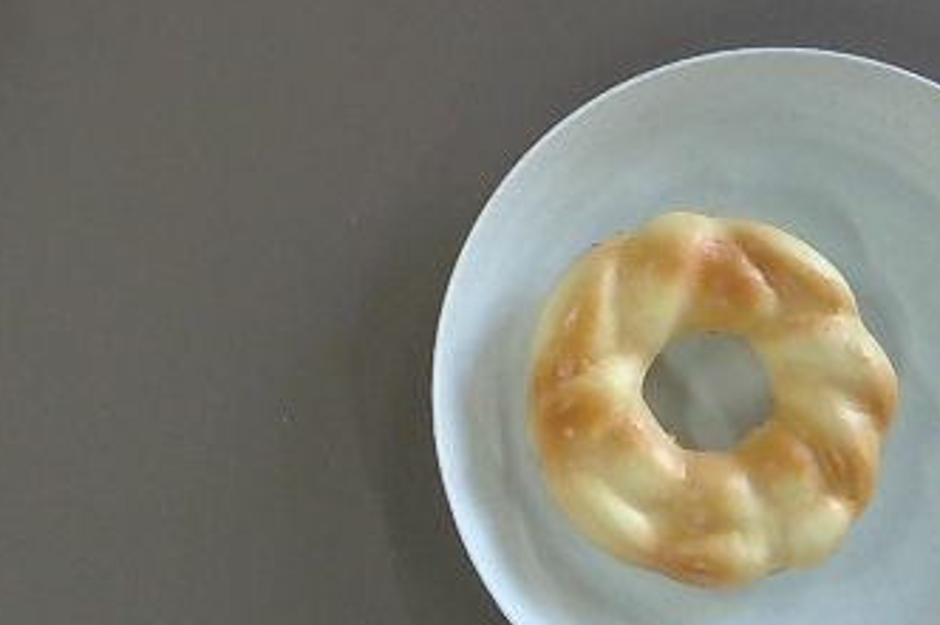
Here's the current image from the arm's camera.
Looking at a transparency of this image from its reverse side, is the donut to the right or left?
left
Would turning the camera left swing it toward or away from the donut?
away from
